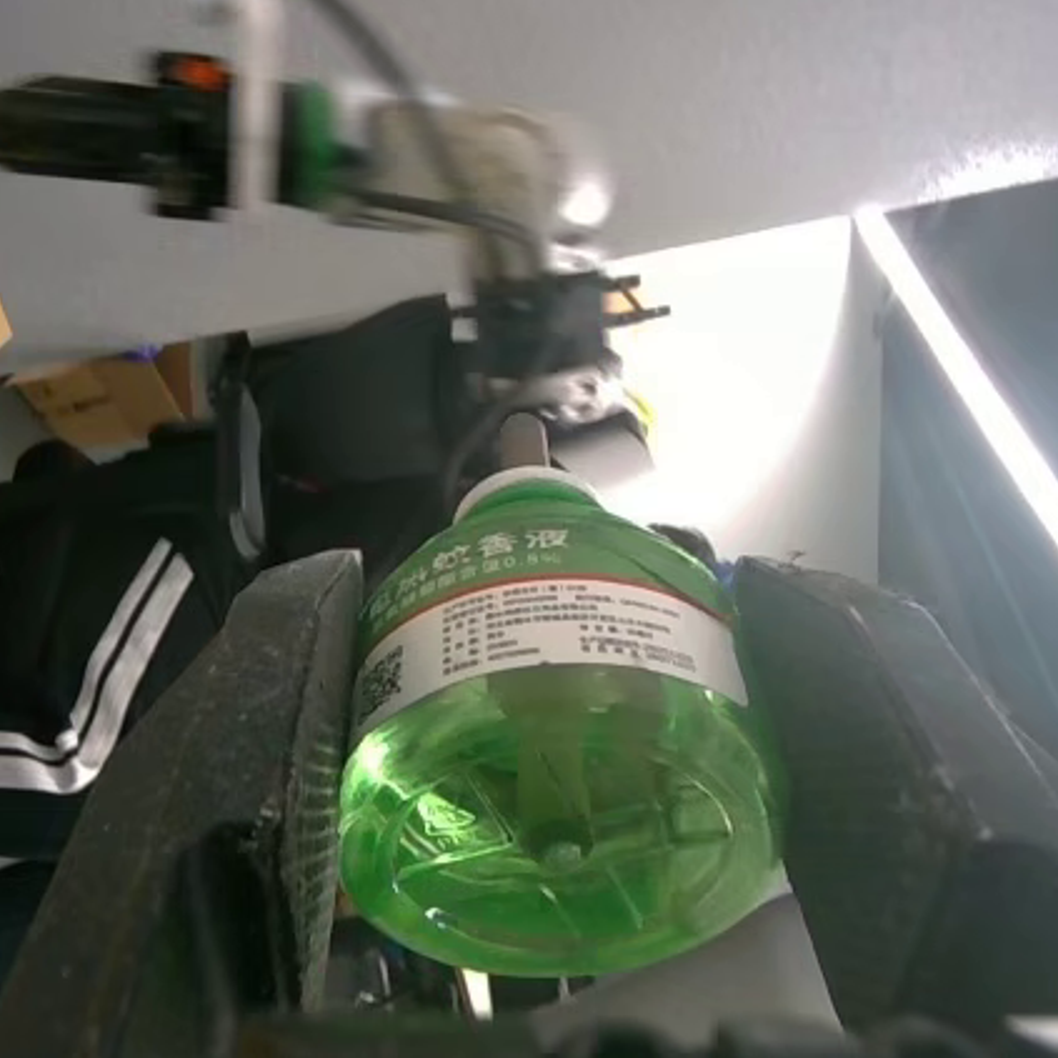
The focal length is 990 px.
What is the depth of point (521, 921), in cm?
9.6
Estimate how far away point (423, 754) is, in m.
0.083
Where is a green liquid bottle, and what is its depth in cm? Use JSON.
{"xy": [564, 781], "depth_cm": 8.3}
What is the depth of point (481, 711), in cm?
8.1
